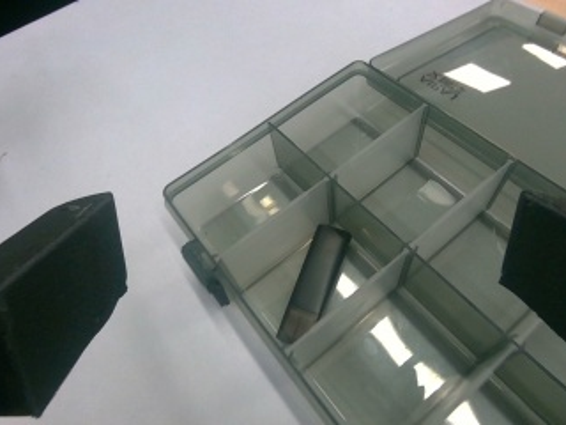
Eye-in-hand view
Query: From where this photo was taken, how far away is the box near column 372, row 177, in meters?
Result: about 0.203m
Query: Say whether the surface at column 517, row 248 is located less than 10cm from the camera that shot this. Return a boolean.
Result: true
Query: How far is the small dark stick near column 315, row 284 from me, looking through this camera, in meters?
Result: about 0.183m
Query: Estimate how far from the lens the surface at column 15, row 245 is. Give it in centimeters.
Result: about 6.6cm
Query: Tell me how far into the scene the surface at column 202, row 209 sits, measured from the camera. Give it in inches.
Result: about 8.9in
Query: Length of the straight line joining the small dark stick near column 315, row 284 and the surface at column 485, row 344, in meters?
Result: about 0.074m
